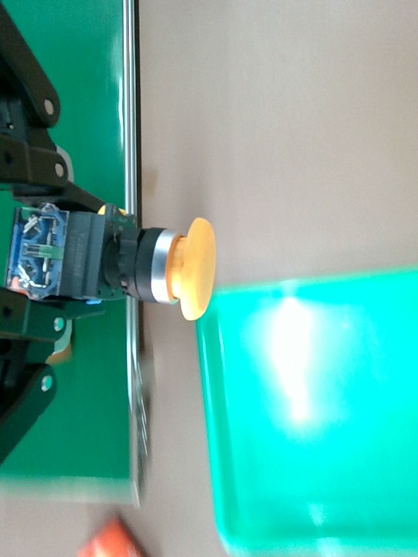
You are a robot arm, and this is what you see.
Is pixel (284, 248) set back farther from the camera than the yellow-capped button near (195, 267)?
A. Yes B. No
A.
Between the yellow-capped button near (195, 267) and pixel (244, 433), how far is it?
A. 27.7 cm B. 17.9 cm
A.
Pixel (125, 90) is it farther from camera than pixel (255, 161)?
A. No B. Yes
A.
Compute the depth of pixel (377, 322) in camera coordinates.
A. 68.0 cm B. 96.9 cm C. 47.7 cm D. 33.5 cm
D.
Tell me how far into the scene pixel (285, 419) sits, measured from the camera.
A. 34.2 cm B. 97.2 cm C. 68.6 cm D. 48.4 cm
A.
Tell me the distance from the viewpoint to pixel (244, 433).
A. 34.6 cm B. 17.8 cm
A.
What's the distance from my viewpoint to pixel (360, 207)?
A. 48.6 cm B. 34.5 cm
B.
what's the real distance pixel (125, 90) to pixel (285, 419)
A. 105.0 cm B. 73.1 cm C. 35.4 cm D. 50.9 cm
C.
